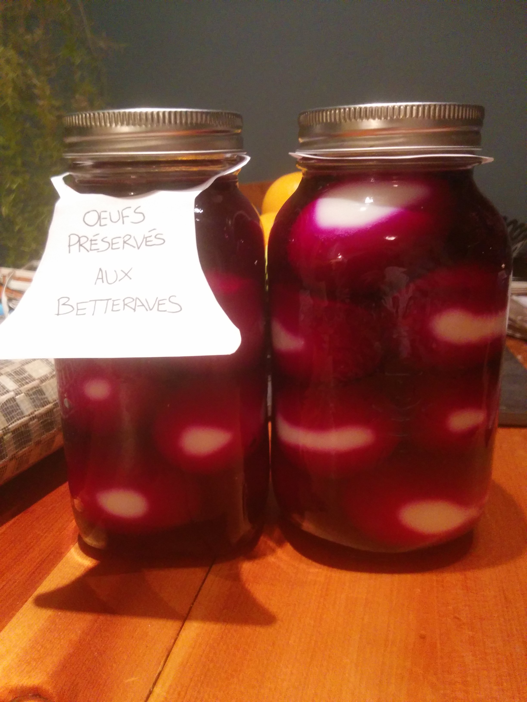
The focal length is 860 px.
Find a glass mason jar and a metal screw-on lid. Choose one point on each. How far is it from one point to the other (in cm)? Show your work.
Glass mason jar: at (387, 328), depth ≈ 32.2 cm
Metal screw-on lid: at (392, 128), depth ≈ 30.7 cm
Gap across the image ≈ 7.1 cm
Depth gap = 32.2 - 30.7 = 1.5 cm
Total distance = sqrt(gap across the image^2 + depth gap^2) = sqrt(7.1^2 + 1.5^2) = 7.3 cm
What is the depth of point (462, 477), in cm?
34.3
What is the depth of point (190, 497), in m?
0.345
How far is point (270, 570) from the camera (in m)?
0.350
